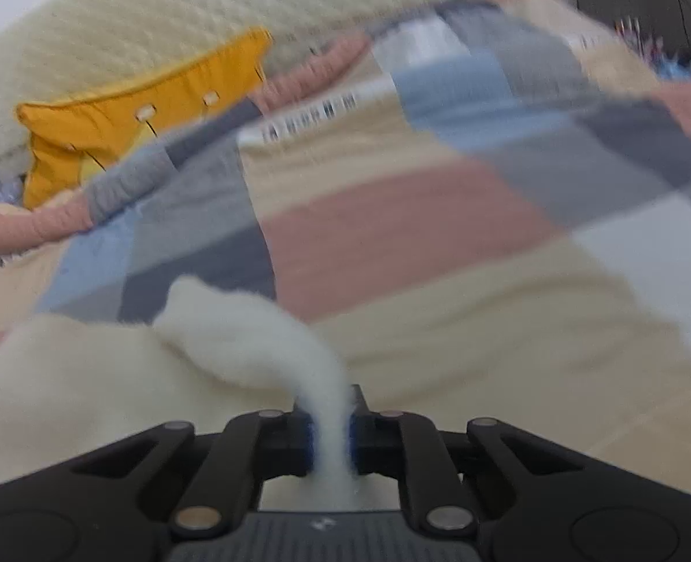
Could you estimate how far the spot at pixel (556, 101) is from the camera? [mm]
531
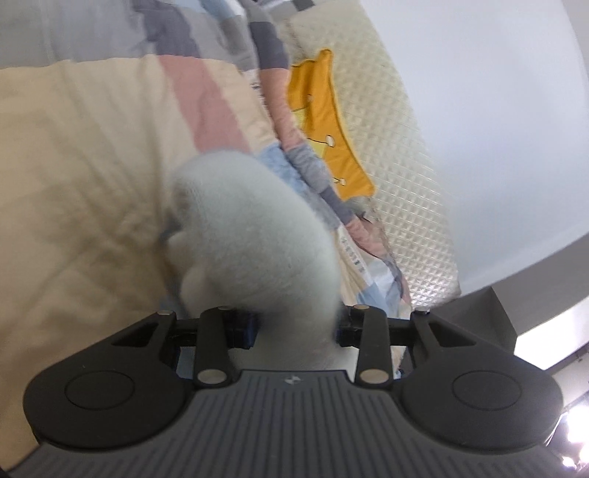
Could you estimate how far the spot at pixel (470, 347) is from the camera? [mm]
64
